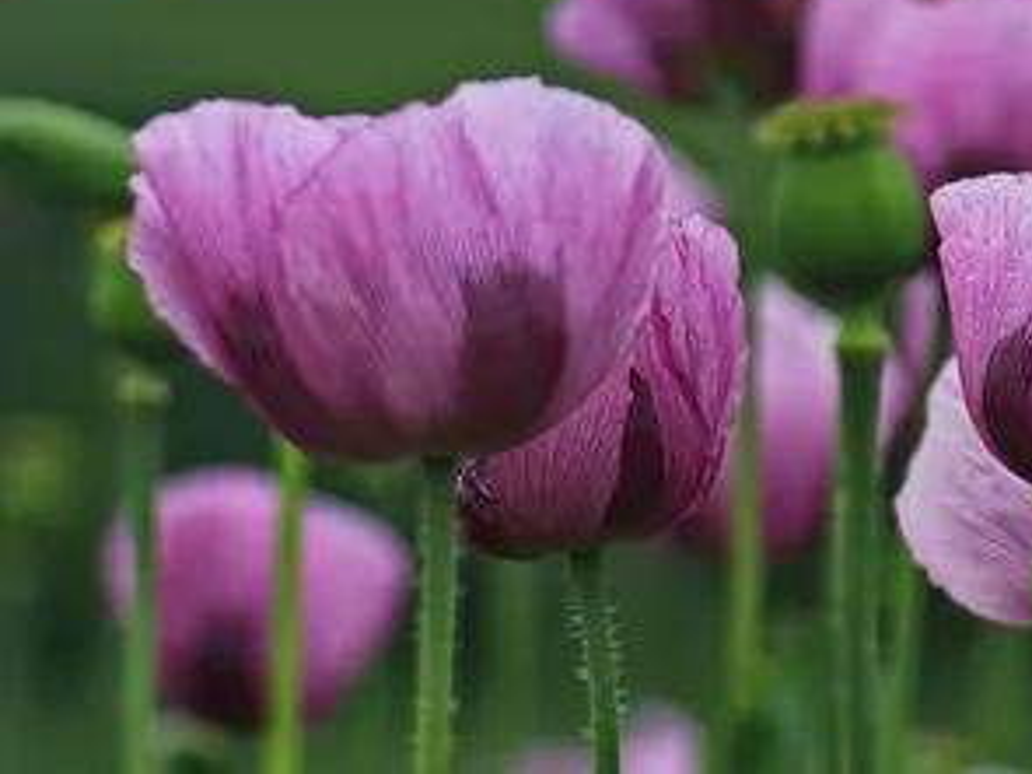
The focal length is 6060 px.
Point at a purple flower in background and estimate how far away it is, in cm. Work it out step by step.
Location: (404, 264)
Endpoints: (131, 257), (655, 257)
Span in pixels = 655 - 131 = 524 px
Real span ~ 8.1 cm
Depth = focal length * real span / span in pixels = 6060 * 8.1 / 524 = 93.7 cm
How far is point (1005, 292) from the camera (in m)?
0.998
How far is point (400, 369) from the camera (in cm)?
93.4
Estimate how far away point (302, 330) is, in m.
0.930
